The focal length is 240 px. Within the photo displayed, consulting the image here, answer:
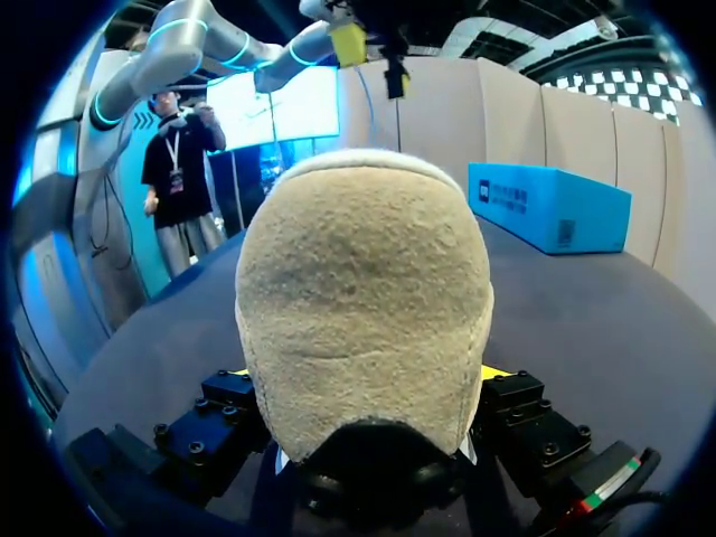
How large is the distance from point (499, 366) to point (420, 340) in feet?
0.401

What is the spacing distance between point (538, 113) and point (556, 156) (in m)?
0.430

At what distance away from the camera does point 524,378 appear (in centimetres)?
7.2

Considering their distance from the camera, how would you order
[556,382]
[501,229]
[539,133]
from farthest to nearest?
1. [539,133]
2. [501,229]
3. [556,382]

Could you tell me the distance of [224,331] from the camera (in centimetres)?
18.6

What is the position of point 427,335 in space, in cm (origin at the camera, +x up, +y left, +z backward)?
(-1.5, -1.3, -5.5)

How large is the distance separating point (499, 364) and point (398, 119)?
6.177 feet

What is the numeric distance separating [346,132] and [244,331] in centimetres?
197.3

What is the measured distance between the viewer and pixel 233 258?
37.0 centimetres

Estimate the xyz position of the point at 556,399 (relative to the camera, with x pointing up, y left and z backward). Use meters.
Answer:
(-0.079, -0.116, -0.100)

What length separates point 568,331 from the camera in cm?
15.3

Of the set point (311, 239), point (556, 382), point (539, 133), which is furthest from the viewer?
point (539, 133)

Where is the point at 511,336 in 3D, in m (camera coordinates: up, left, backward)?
(-0.049, -0.111, -0.163)

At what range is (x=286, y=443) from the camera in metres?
0.055

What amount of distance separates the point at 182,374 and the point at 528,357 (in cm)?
27.0

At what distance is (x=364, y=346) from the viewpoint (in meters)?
0.053

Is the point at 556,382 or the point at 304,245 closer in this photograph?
the point at 304,245

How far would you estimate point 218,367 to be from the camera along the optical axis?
14.4 centimetres

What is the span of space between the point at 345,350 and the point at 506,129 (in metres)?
2.060

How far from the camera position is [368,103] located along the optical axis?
4.953 ft

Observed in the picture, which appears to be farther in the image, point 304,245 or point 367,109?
point 367,109

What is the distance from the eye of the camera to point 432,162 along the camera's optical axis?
5.327 ft

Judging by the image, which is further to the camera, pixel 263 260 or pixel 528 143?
pixel 528 143
